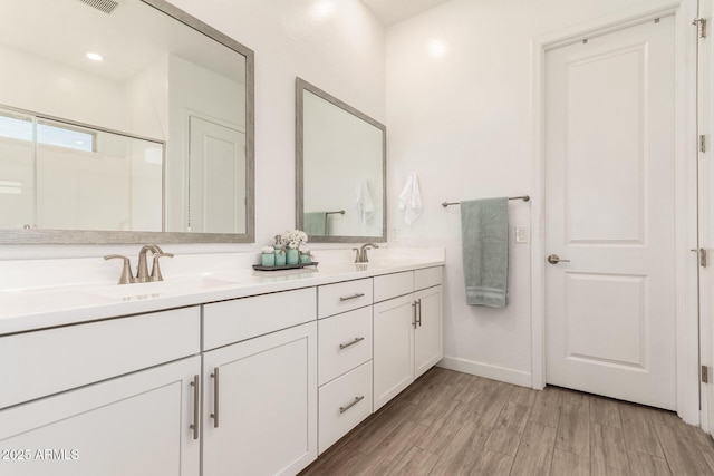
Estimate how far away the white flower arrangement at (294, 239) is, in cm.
184.6
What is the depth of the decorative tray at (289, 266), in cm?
169.4
